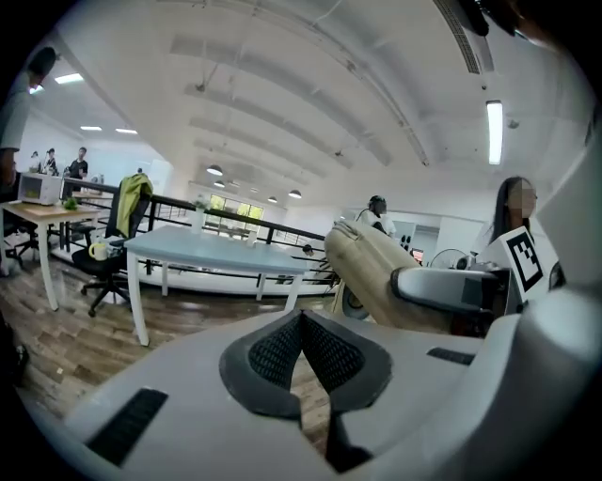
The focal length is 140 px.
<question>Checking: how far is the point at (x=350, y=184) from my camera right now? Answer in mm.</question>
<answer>about 4893 mm</answer>
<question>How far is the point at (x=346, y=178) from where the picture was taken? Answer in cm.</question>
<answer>about 502.6 cm</answer>
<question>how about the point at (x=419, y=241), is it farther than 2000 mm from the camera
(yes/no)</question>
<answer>yes</answer>
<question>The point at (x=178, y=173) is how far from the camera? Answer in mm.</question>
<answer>about 4270 mm</answer>
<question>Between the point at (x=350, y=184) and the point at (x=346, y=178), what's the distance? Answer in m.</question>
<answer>about 0.355 m</answer>
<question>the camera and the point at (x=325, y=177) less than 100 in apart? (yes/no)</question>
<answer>no</answer>
